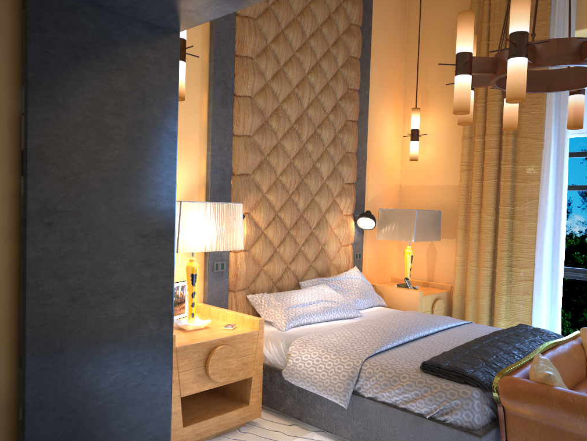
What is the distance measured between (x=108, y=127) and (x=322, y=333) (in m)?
2.11

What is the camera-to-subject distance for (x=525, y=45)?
241 centimetres

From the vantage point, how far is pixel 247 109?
3.88 metres

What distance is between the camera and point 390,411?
9.23ft

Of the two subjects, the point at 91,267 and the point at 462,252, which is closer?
the point at 91,267

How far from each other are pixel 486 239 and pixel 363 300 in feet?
4.29

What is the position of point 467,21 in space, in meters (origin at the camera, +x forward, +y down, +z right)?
(2.74, -1.05, 0.92)

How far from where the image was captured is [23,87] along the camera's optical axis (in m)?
1.71

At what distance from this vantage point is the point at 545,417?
238 cm

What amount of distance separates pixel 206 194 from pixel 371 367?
170cm

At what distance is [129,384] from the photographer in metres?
2.01

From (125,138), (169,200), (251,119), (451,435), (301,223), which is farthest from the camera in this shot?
(301,223)

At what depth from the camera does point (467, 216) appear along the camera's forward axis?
4.94 metres

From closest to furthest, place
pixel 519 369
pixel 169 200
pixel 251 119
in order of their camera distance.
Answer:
1. pixel 169 200
2. pixel 519 369
3. pixel 251 119

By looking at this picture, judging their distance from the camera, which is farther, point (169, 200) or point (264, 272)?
point (264, 272)

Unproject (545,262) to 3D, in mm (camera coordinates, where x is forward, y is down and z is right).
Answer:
(4449, 365, 2183)

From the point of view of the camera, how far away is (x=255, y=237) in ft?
13.2

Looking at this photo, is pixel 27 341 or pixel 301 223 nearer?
pixel 27 341

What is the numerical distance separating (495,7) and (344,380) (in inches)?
145

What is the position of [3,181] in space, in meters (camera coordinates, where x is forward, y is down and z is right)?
(1.70, -0.13, -0.95)

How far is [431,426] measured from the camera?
2.64 m

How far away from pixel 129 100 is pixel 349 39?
3.23m

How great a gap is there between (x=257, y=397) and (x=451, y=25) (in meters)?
4.09
